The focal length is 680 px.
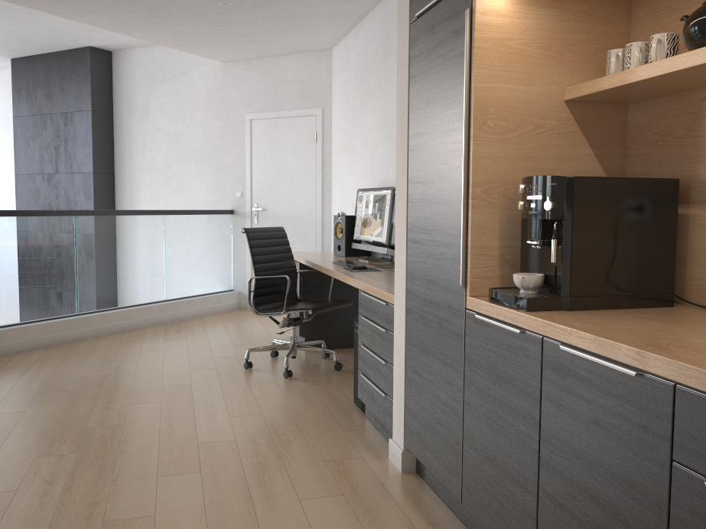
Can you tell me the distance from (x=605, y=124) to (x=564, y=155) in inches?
7.7

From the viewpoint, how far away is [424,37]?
104 inches

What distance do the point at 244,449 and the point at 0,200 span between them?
7.95 metres

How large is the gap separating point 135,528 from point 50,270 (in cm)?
369

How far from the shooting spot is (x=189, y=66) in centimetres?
766

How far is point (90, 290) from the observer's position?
594 centimetres

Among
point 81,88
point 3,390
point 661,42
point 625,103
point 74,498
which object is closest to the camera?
point 661,42

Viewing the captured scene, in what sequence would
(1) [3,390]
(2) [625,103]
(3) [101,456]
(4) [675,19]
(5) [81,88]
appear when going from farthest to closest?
(5) [81,88] → (1) [3,390] → (3) [101,456] → (2) [625,103] → (4) [675,19]

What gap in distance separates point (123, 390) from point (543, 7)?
3293 mm

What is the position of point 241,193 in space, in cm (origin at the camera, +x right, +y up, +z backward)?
(-122, 77, -741)

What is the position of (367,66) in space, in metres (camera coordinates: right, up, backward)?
(0.12, 1.61, -5.52)

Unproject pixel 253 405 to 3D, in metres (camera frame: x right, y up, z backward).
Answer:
(-0.57, -0.81, -3.92)

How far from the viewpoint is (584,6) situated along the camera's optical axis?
2.29 meters

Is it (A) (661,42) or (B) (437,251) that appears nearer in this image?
(A) (661,42)

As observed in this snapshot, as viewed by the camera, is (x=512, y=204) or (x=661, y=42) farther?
(x=512, y=204)

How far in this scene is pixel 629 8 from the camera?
2337mm

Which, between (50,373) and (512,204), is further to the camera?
(50,373)

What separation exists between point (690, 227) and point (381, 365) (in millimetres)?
1598

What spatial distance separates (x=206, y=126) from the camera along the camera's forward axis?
7597 millimetres

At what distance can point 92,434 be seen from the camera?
342 centimetres

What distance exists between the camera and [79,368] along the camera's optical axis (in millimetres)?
4799

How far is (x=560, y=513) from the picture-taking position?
175 cm

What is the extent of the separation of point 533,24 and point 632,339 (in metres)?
1.20
